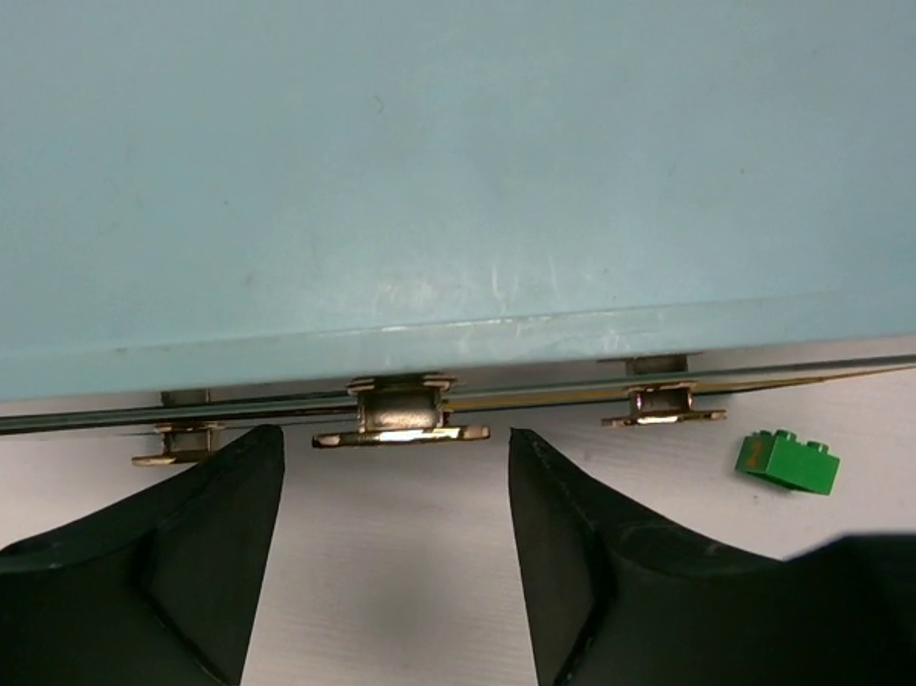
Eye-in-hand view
Question: A crop window is centered on the small green brick located at (786,460). To re-center it on the pale drawer knob, which way should it slide, right or left?
Answer: left

Question: Towing the small green brick located at (786,460) and the pale drawer knob away from the lens together, is the pale drawer knob the trailing one?
Answer: yes

Question: If the wrist camera were rolled a full turn about its viewing axis before the shot, which side of the small green brick located at (786,460) would the pale drawer knob appear on, left or right?
Answer: left

Question: Sorting objects by depth in ascending order, with depth measured from the camera, which comes last, the pale drawer knob or the small green brick located at (786,460)?
Answer: the small green brick

